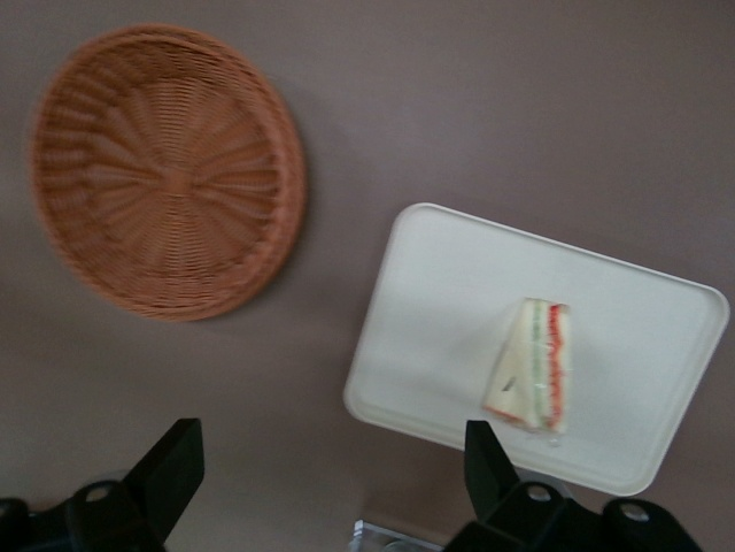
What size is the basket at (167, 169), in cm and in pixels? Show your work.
True size ≈ 28.9 cm
Endpoints: (52, 79), (281, 265)
Size in the image = √((281 − 52)² + (265 − 79)²) = 295 px
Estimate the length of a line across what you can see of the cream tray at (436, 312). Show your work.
True size ≈ 38.0 cm
Endpoints: (370, 304), (689, 400)
Size in the image = √((689 − 370)² + (400 − 304)²) = 333 px
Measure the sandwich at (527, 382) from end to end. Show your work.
True size ≈ 15.4 cm
Endpoints: (522, 428), (539, 300)
Size in the image = √((539 − 522)² + (428 − 300)²) = 129 px
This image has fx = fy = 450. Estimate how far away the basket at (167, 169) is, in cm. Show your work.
Depth = focal length × true size ÷ size in the image = 450 × 28.9 ÷ 295 = 44.1 cm
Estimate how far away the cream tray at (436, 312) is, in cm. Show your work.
Depth = focal length × true size ÷ size in the image = 450 × 38.0 ÷ 333 = 51.4 cm
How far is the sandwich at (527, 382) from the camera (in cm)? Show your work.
Depth = focal length × true size ÷ size in the image = 450 × 15.4 ÷ 129 = 53.7 cm
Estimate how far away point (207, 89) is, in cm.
46.9
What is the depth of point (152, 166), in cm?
48.9
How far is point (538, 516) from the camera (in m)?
0.095
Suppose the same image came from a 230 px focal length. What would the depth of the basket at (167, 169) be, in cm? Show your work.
Depth = focal length × true size ÷ size in the image = 230 × 28.9 ÷ 295 = 22.5 cm
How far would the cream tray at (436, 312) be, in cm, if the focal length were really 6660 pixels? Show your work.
Depth = focal length × true size ÷ size in the image = 6660 × 38.0 ÷ 333 = 760.0 cm
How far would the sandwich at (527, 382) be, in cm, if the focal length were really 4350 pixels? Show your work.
Depth = focal length × true size ÷ size in the image = 4350 × 15.4 ÷ 129 = 519.3 cm
